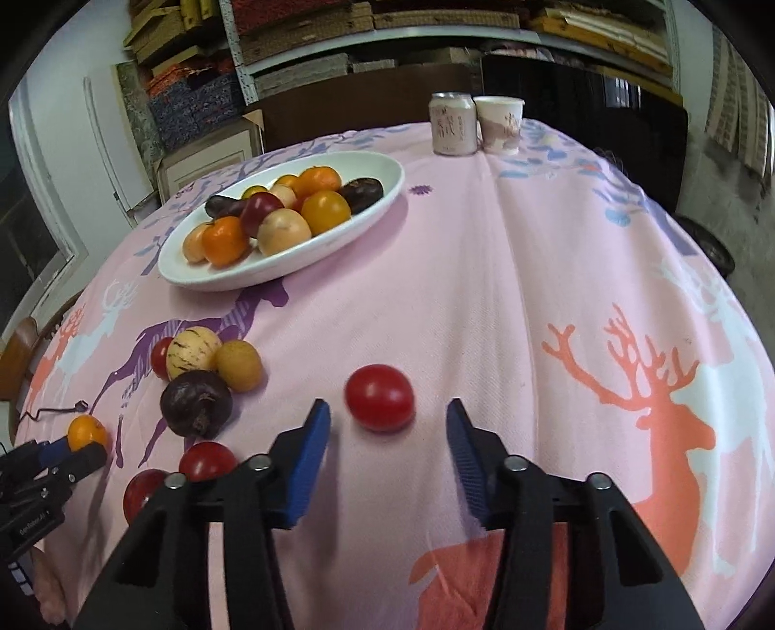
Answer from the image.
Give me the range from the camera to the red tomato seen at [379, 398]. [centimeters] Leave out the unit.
11.6

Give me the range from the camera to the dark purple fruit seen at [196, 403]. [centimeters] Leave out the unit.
12.0

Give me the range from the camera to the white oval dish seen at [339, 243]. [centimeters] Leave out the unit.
19.6

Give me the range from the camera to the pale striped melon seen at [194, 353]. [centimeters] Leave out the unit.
13.9

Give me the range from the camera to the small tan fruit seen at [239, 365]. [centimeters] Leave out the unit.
14.0

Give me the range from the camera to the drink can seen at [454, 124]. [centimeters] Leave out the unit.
31.9

